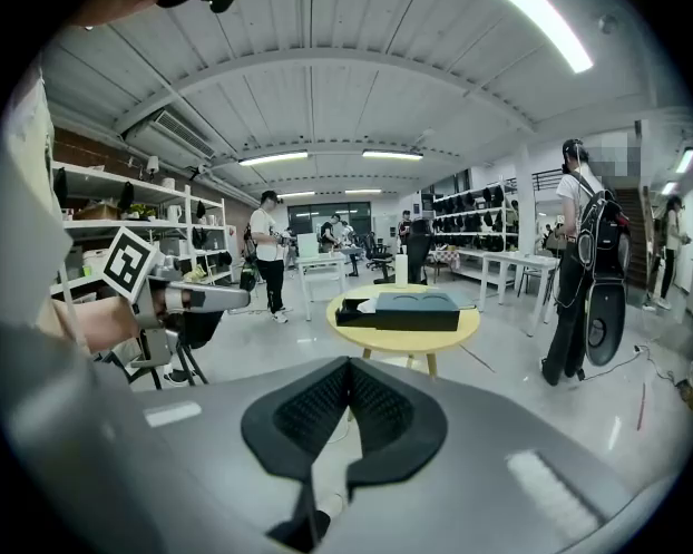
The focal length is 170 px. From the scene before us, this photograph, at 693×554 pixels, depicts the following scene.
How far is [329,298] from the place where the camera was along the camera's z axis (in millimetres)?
2870

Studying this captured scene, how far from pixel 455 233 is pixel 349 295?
3.613 meters

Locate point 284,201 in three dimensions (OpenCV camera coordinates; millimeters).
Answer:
(-1943, -2369, 4842)

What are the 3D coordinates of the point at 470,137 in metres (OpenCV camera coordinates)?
(2.352, -2.663, 2.178)

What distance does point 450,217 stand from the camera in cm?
330.1

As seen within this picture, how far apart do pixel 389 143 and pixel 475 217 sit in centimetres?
223.8

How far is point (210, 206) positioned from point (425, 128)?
4082 millimetres

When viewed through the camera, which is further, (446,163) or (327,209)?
(327,209)

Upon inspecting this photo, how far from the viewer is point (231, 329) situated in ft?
6.388

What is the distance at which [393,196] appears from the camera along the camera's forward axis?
539.2cm

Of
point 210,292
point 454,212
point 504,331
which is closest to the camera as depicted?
point 210,292

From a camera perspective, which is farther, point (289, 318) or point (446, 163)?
point (446, 163)

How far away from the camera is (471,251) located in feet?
9.439

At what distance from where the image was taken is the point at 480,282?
2967 mm

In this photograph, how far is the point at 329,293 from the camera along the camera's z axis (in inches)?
121.00

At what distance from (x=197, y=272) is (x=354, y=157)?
3815 millimetres

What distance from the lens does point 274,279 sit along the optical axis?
2.104 m

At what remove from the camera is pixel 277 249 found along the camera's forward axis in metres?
1.998

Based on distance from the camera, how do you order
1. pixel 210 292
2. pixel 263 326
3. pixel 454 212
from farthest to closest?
pixel 454 212, pixel 263 326, pixel 210 292

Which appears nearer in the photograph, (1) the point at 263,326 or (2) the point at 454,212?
(1) the point at 263,326

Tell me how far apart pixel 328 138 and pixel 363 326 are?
342.6 centimetres

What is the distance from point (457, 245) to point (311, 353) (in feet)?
12.072

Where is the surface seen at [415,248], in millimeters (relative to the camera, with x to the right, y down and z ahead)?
(697, -296, 1623)
